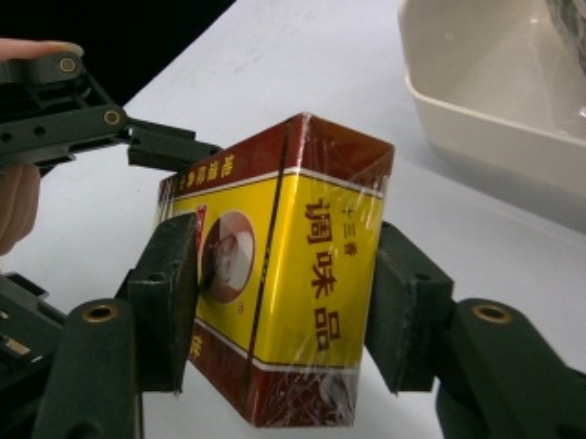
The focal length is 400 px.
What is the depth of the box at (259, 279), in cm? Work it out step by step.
Physical size ≈ 6.5 cm
Edges: (239, 413), (283, 122)
Size in the image = sqrt((283 - 239)^2 + (413 - 122)^2) = 294 px
Distance from the camera = focal length * physical size / size in the image = 400 * 6.5 / 294 = 8.8 cm
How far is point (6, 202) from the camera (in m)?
0.160
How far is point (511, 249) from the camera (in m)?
0.202
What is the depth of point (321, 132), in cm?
8.5
